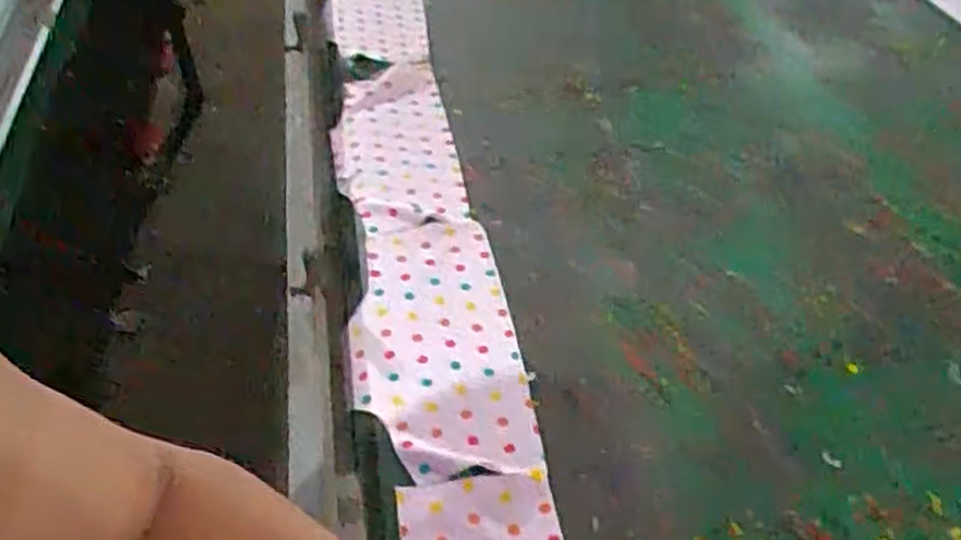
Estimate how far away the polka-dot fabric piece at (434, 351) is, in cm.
78.1
